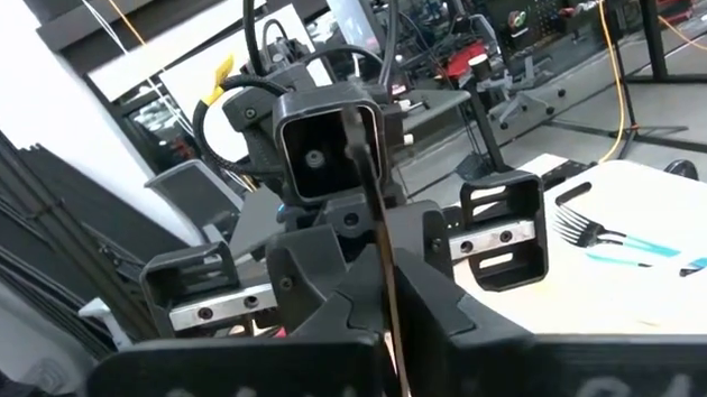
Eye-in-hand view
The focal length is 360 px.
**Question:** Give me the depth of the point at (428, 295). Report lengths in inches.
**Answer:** The point at (428, 295) sits about 2.9 in away.

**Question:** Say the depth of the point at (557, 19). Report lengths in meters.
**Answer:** About 2.041 m from the camera.

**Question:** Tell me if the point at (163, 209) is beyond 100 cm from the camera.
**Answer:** yes

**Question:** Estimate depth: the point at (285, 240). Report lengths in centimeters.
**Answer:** About 15.1 cm.

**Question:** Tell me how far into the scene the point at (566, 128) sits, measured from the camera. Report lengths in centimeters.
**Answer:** I'd estimate 281.5 cm.

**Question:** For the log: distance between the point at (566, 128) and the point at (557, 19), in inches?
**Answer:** My estimate is 41.0 in.

